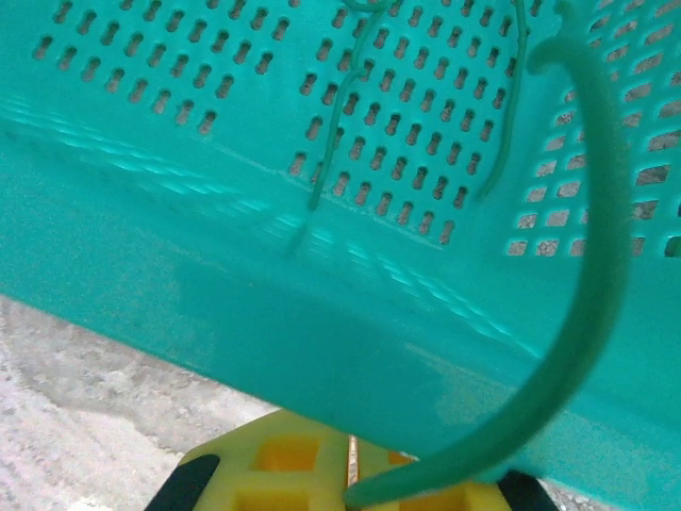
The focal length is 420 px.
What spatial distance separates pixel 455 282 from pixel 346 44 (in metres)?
0.10

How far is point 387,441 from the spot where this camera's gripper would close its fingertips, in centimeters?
3.6

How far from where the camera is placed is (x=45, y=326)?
148mm

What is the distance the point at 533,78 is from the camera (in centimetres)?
16.8

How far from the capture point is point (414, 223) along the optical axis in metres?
0.16

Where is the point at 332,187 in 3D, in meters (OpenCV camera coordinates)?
(-0.005, -0.025, 0.151)

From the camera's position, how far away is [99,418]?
14.8 cm

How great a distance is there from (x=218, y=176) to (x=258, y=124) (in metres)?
0.02

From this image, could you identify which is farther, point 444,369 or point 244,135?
point 244,135

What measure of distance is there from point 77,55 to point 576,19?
0.19 metres

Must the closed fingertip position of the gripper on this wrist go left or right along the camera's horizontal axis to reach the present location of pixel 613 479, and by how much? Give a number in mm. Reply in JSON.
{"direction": "right", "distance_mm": 38}

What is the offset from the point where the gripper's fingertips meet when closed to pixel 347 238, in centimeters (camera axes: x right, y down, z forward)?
(-0.1, -4.1, 5.4)

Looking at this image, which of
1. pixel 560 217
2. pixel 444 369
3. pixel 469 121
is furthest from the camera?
pixel 469 121

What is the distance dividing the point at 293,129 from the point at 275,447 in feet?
0.37

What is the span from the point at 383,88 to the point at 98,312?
0.445 feet

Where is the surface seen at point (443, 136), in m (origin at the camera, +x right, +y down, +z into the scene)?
(0.037, -0.046, 0.160)

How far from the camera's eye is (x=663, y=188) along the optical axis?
11.9 cm

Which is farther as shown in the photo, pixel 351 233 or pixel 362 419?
pixel 351 233

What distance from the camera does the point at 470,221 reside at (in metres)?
0.16

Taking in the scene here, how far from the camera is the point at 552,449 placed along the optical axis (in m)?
0.06

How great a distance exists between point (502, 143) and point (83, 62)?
153mm

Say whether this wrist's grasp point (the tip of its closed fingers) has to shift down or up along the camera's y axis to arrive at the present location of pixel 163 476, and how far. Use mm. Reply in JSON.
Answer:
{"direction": "down", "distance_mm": 45}

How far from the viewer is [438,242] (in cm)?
15.7

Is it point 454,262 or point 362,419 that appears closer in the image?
point 362,419

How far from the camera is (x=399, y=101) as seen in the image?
6.20 inches

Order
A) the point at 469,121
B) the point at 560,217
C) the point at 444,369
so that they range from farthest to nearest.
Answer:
the point at 469,121 → the point at 560,217 → the point at 444,369

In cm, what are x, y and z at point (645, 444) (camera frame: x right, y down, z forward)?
(4.4, 2.7, 6.0)
